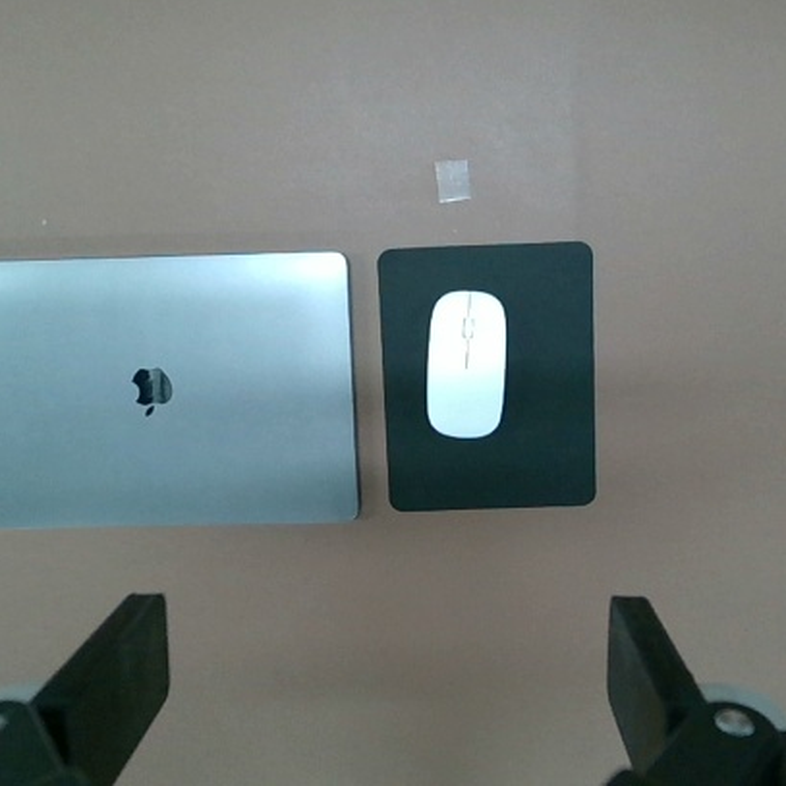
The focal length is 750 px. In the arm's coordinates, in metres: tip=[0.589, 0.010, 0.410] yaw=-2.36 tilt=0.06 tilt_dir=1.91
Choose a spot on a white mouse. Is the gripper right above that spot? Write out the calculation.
White mouse: at (466, 352)
Spot straight below the gripper: (438, 333)
Error right in the picture ≈ 0.022 m
Error up in the picture ≈ -0.015 m
Picture right, in the arm's axes = (cos(yaw), sin(yaw)) = (cos(-2.36), sin(-2.36)) = (-0.710, -0.704)
Picture up, in the arm's axes = (-sin(yaw), cos(yaw)) = (0.704, -0.710)
Move = error right * picture right + error up * picture up = 0.022 * (-0.710, -0.704) + (-0.015) * (0.704, -0.710) = (-0.026, -0.005) m
New position = tip + move = (0.589, 0.010) + (-0.026, -0.005) = (0.563, 0.005) m
Length of the move = sqrt((-0.026)^2 + (-0.005)^2) = 0.026 m
Lined up (within 0.02 m)? 0.026 >= 0.02, so no
